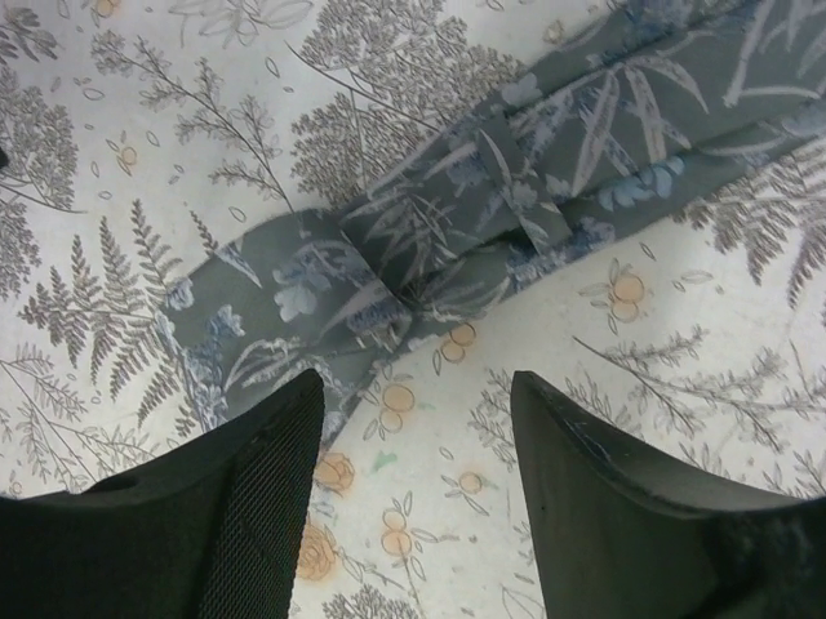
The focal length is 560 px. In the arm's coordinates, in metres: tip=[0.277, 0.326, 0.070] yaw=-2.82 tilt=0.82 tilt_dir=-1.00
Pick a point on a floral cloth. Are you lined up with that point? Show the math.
Floral cloth: at (744, 329)
Going straight down, the gripper lands at: (464, 349)
Gap right in the image ≈ 0.095 m
Gap up in the image ≈ 0.010 m
Image right, in the arm's axes = (cos(yaw), sin(yaw)) = (cos(-2.82), sin(-2.82)) = (-0.949, -0.316)
Image up, in the arm's axes = (-sin(yaw), cos(yaw)) = (0.316, -0.949)
Move = gap right × image right + gap up × image up = 0.095 × (-0.949, -0.316) + 0.010 × (0.316, -0.949) = (-0.087, -0.040) m
New position = tip + move = (0.277, 0.326) + (-0.087, -0.040) = (0.190, 0.286) m
Distance to move = √((-0.087)² + (-0.040)²) = 0.096 m
Lined up (within 0.02 m)? 0.096 ≥ 0.02, so no
